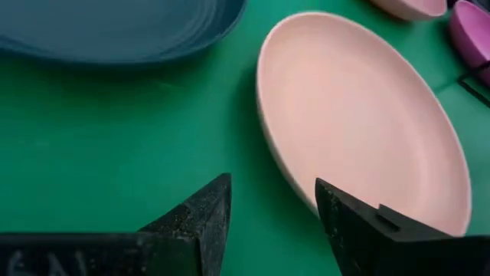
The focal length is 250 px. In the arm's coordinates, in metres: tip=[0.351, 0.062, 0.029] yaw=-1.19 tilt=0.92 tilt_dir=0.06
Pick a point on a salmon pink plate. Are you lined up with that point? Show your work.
Salmon pink plate: at (357, 127)
Going straight down, the gripper lands at: (241, 200)
Error right in the image ≈ 0.099 m
Error up in the image ≈ 0.068 m
Image right, in the arm's axes = (cos(yaw), sin(yaw)) = (cos(-1.19), sin(-1.19)) = (0.372, -0.928)
Image up, in the arm's axes = (-sin(yaw), cos(yaw)) = (0.928, 0.372)
Move = error right × image right + error up × image up = 0.099 × (0.372, -0.928) + 0.068 × (0.928, 0.372) = (0.100, -0.067) m
New position = tip + move = (0.351, 0.062) + (0.100, -0.067) = (0.451, -0.005) m
Distance to move = √(0.100² + (-0.067)²) = 0.120 m
Lined up (within 0.02 m)? 0.120 ≥ 0.02, so no
